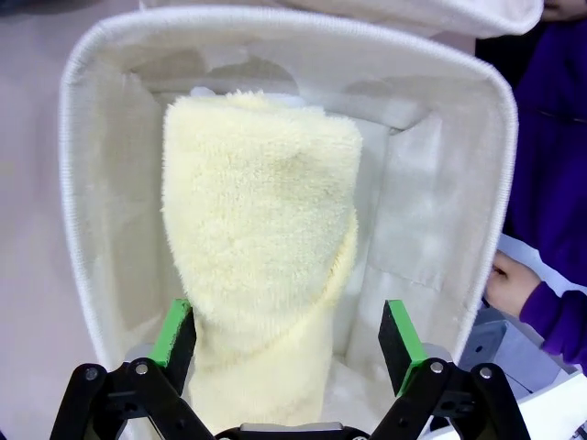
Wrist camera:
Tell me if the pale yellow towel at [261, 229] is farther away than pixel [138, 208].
no

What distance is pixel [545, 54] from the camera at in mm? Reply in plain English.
Maybe 280 mm.

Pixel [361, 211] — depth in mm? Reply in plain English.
I'd estimate 272 mm.

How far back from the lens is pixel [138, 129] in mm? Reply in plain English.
Its depth is about 184 mm.

